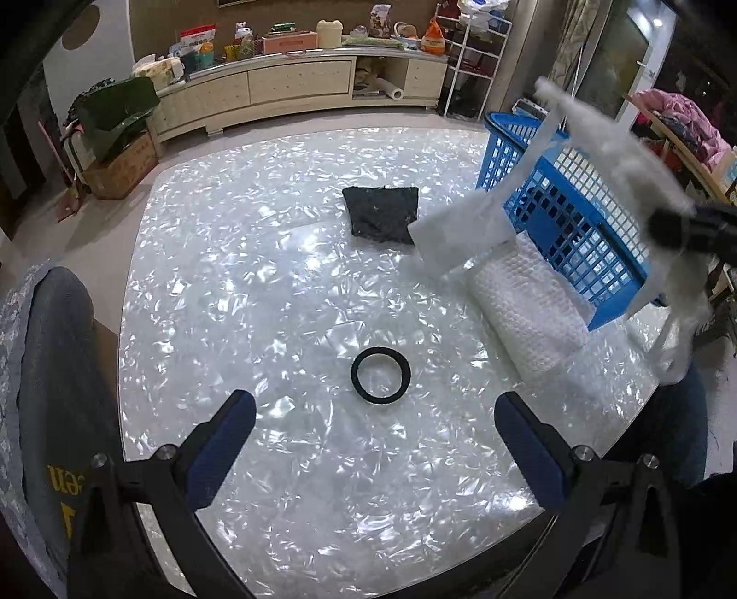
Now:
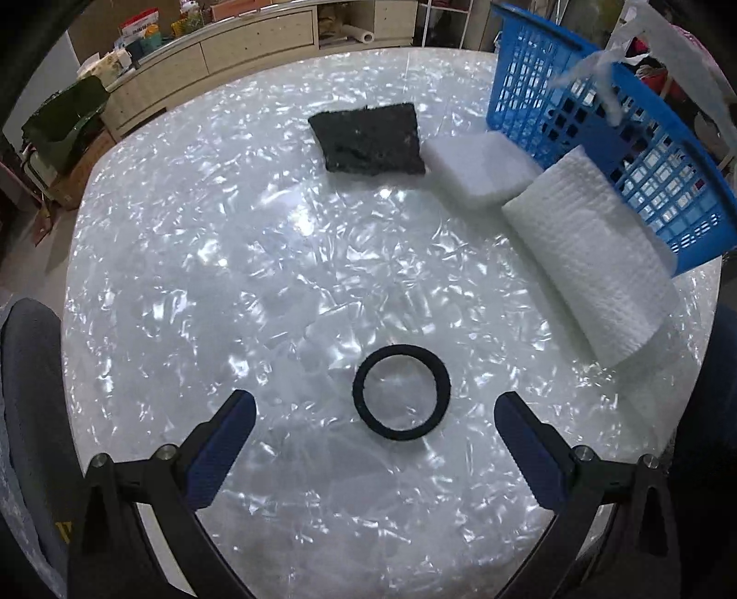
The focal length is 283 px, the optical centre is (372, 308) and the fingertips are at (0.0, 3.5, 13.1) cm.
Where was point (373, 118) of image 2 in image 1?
[388, 197]
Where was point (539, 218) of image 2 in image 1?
[485, 281]
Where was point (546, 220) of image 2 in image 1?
[489, 282]
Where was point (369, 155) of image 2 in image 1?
[380, 227]
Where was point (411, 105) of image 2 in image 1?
[416, 189]
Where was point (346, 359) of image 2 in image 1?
[349, 352]
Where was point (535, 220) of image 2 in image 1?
[482, 282]
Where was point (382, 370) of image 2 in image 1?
[370, 361]
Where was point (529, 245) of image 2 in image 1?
[477, 298]
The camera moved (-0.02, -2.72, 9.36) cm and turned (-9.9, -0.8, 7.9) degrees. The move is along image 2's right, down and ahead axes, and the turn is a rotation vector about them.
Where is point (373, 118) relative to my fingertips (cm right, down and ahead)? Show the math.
In image 1: (388, 197)
Lens distortion: too large to triangulate
Depth ≈ 19.4 cm
Right of the camera ≈ 0.1 cm
Down from the camera ≈ -15.5 cm
From the fingertips = (right, down, depth) − fingertips = (0.1, -15.5, 19.4) − (0.0, 3.5, 13.1) = (0.1, -19.0, 6.3) cm
Would the fingertips close on that exact spot? no
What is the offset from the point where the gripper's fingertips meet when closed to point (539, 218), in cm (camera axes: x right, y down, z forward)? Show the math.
In image 1: (485, 281)
Lens distortion: too large to triangulate
Depth ≈ 14.2 cm
Right of the camera ≈ 10.1 cm
Down from the camera ≈ -5.4 cm
From the fingertips = (right, down, depth) − fingertips = (10.1, -5.4, 14.2) − (0.0, 3.5, 13.1) = (10.1, -8.9, 1.1) cm
Would the fingertips close on that exact spot? no
